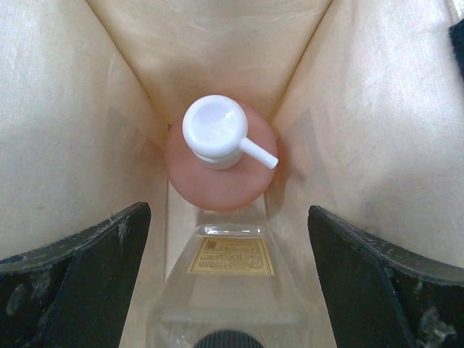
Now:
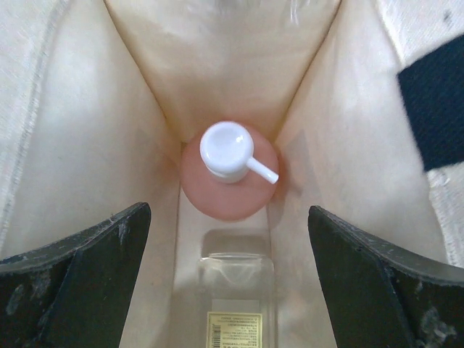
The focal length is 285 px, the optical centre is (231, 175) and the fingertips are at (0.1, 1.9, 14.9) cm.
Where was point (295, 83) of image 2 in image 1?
[298, 52]
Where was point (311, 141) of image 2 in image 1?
[319, 121]
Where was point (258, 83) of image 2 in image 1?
[252, 50]
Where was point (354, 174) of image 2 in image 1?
[376, 161]
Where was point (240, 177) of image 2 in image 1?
[232, 163]
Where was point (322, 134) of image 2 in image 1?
[335, 114]
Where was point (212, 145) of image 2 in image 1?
[197, 124]
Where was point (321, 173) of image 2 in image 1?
[332, 160]
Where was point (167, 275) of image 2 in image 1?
[157, 272]
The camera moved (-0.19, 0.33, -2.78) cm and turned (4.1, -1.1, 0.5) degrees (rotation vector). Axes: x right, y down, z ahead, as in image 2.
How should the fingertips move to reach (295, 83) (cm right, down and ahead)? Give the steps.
In image 1: (298, 52)
Lens distortion: small
Corrected for the turn = (298, 52) rotated by (-4.1, 1.1, -0.5) degrees = (301, 74)
Parallax in y = 74 - 83 = -9 px, too small to triangulate
Depth ≈ 17.7 cm
Right of the camera = (x - centre x) * depth / focal length = (295 - 231) * 17.7 / 285 = 4.0 cm
Down from the camera = (y - centre y) * depth / focal length = (83 - 175) * 17.7 / 285 = -5.7 cm
From the fingertips = (right, down, depth) - fingertips = (4.0, -5.7, 17.7) - (0.1, 1.9, 14.9) = (3.9, -7.6, 2.8) cm
Would closing now pinch that exact spot? no
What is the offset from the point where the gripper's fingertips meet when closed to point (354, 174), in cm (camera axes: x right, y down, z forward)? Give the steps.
In image 1: (376, 161)
Lens distortion: small
Corrected for the turn = (376, 161) rotated by (-4.1, 1.1, -0.5) degrees = (383, 180)
Parallax in x = 383 - 354 = 29 px
Pixels from centre = 383 - 231 = 152 px
Depth = (focal length * move right - pixels from centre * move ahead) / parallax = (285 * (-0.19) - 152 * (-2.78)) / 29 = (-54.15 - (-422.56)) / 29 = 368.41 / 29 = 12.7 cm
Right of the camera = (x - centre x) * depth / focal length = (354 - 231) * 12.7 / 285 = 5.5 cm
Down from the camera = (y - centre y) * depth / focal length = (174 - 175) * 12.7 / 285 = 0.0 cm
From the fingertips = (right, down, depth) - fingertips = (5.5, 0.0, 12.7) - (0.1, 1.9, 14.9) = (5.4, -1.9, -2.2) cm
Would closing now pinch that exact spot? no
